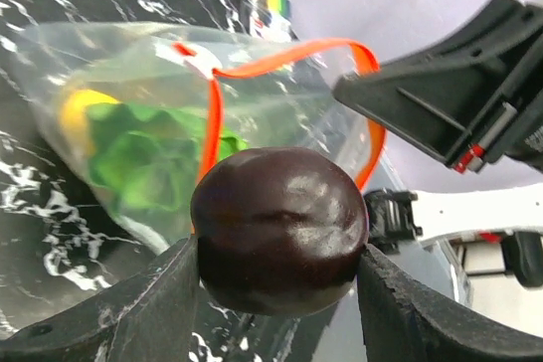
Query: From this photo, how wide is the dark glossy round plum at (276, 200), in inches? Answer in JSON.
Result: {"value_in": 2.2}
